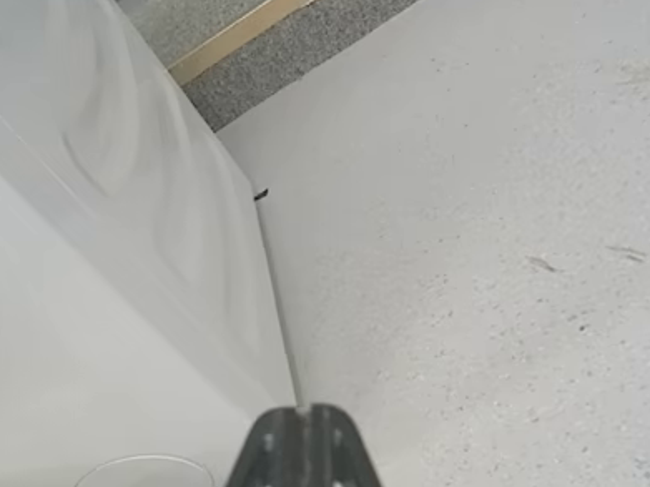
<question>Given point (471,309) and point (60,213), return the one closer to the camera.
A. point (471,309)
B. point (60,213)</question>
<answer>B</answer>
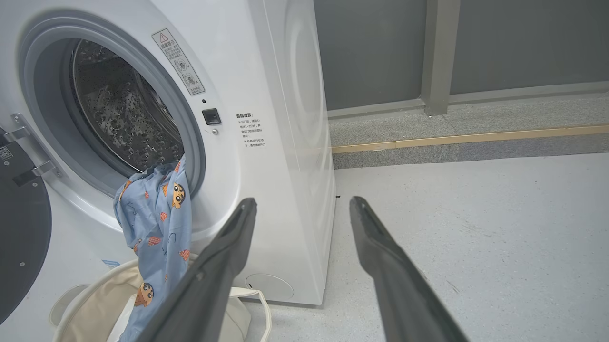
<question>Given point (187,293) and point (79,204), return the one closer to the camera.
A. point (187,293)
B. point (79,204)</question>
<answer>A</answer>
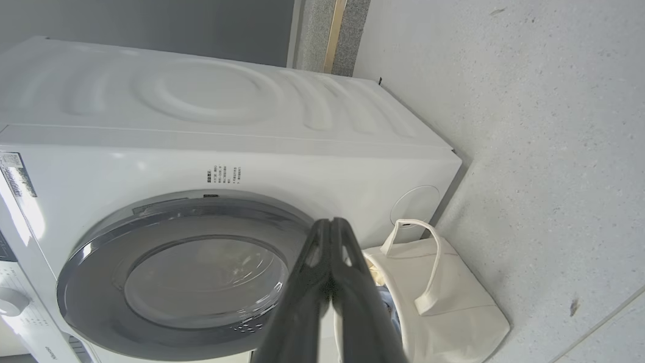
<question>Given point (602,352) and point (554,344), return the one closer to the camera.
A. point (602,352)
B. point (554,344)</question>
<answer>A</answer>
